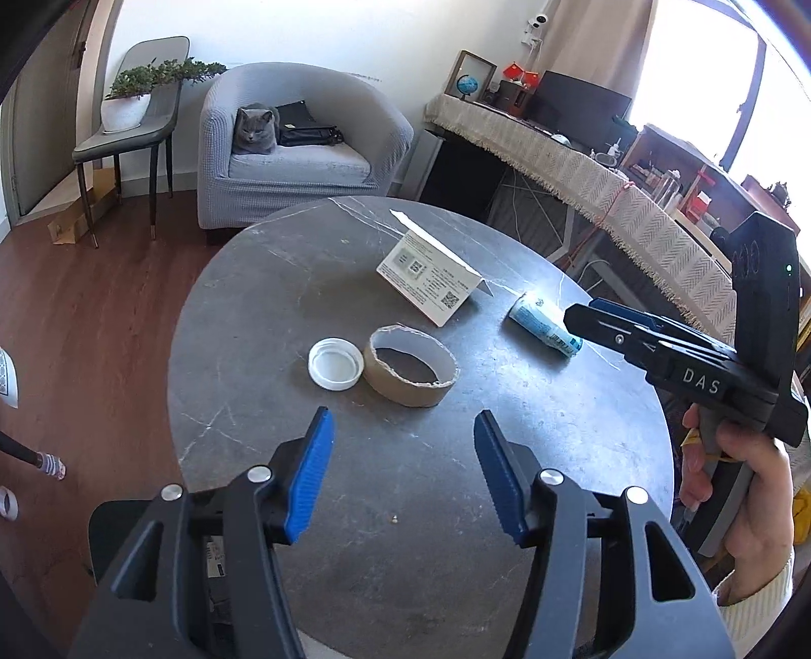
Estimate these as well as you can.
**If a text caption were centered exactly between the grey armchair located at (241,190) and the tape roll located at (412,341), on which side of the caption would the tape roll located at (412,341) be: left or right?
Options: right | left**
right

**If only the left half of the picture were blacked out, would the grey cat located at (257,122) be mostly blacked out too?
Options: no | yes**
yes

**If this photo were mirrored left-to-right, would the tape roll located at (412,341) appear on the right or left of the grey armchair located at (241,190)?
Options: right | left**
left

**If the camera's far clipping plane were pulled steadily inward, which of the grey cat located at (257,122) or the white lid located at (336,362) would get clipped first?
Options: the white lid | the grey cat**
the grey cat

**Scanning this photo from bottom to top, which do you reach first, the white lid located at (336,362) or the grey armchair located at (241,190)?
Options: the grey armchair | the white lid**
the white lid

